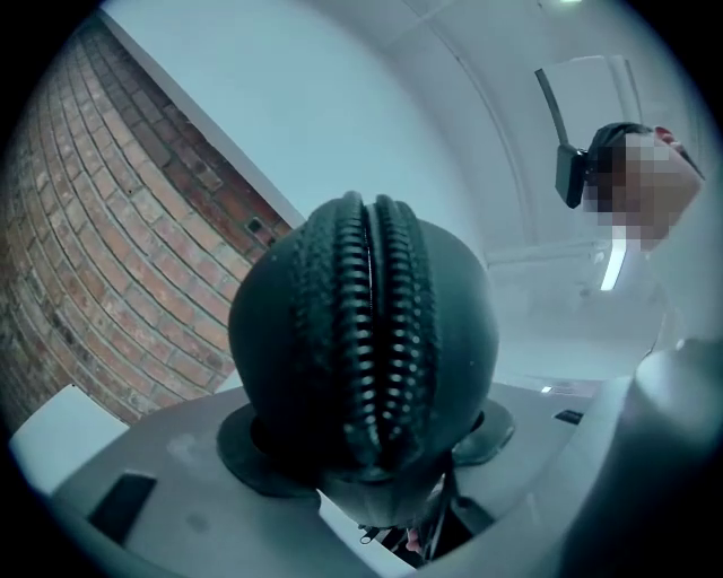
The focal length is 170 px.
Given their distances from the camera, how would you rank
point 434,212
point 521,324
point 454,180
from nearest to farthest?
1. point 434,212
2. point 454,180
3. point 521,324

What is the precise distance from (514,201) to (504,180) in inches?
9.84

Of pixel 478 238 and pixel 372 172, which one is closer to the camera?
pixel 372 172

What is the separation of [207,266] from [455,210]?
1.348 metres

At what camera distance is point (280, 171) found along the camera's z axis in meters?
0.327

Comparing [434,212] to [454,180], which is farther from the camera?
[454,180]

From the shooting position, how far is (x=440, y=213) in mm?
859

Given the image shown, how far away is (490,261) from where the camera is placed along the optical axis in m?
1.649

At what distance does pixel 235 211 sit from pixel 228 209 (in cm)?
2.0

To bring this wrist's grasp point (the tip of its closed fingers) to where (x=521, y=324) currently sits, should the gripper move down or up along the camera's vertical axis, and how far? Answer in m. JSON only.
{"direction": "down", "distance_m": 0.524}

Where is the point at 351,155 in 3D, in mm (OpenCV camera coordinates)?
(-40, -427, 462)

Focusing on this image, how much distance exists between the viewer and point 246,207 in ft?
1.297

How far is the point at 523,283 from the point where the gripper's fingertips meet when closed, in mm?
2603

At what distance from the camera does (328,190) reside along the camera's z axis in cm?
41.0

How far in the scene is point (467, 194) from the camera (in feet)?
4.331

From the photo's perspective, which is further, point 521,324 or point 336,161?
point 521,324

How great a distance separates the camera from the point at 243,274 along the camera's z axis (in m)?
0.396

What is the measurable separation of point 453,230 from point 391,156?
62.9 centimetres

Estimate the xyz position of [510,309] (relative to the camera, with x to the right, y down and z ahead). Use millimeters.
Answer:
(2201, 318, 2119)

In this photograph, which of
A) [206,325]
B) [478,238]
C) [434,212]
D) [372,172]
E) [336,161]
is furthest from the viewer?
[478,238]

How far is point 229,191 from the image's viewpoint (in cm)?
36.1

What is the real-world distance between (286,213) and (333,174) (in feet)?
0.568

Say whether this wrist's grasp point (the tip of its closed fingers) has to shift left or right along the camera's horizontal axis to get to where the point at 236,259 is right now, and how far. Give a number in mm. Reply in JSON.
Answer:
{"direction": "left", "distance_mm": 344}

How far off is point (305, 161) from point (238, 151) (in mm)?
164

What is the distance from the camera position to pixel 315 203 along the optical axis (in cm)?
38.8

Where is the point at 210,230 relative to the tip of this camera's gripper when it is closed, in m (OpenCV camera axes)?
(-0.401, -0.203, 0.228)

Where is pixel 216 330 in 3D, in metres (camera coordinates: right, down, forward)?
(-0.373, 0.104, 0.345)
